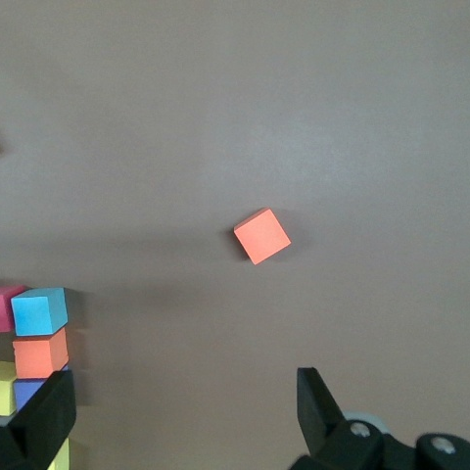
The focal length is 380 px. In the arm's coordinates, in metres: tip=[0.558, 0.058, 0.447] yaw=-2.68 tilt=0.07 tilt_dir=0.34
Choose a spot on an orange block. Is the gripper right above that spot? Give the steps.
Orange block: pixel (260, 234)
Going straight down, the gripper lands at: (223, 243)
Gap right in the image ≈ 0.057 m
Gap up in the image ≈ 0.020 m
Image right, in the arm's axes = (cos(yaw), sin(yaw)) = (cos(-2.68), sin(-2.68)) = (-0.895, -0.445)
Image up, in the arm's axes = (-sin(yaw), cos(yaw)) = (0.445, -0.895)
Move = gap right × image right + gap up × image up = 0.057 × (-0.895, -0.445) + 0.020 × (0.445, -0.895) = (-0.042, -0.043) m
New position = tip + move = (0.558, 0.058) + (-0.042, -0.043) = (0.516, 0.015) m
Length of the move = √((-0.042)² + (-0.043)²) = 0.060 m
Lined up (within 0.02 m)? 0.060 ≥ 0.02, so no
